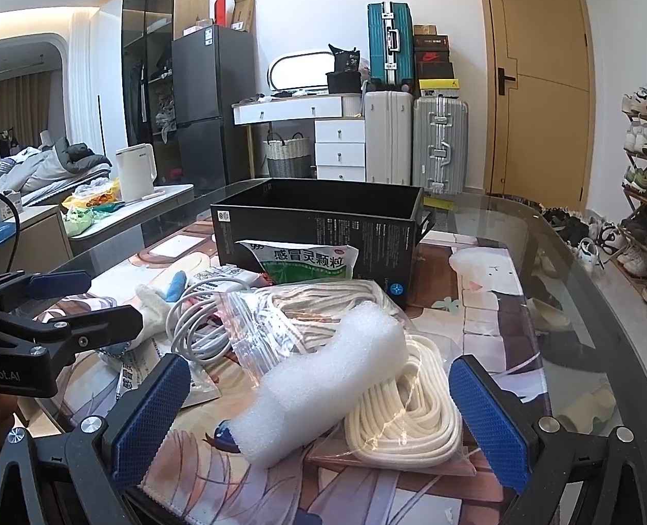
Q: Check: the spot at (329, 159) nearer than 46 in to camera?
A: No
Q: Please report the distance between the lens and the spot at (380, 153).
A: 192 cm
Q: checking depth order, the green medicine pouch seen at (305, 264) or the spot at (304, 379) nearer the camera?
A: The spot at (304, 379)
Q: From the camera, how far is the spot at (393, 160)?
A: 191 cm
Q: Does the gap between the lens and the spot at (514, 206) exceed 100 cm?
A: No
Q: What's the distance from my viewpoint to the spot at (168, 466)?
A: 12 cm
